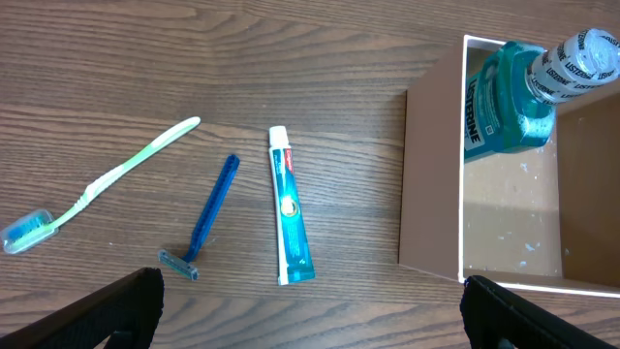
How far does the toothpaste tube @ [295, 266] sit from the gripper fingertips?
Looks like 7.7 inches.
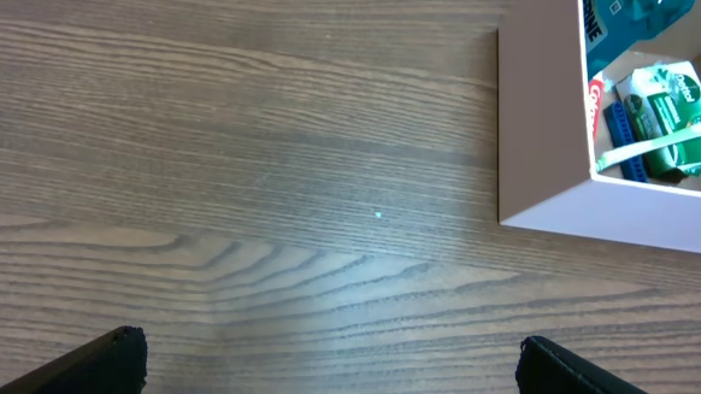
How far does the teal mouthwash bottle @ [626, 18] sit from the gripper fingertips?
Looks like 10.1 inches.
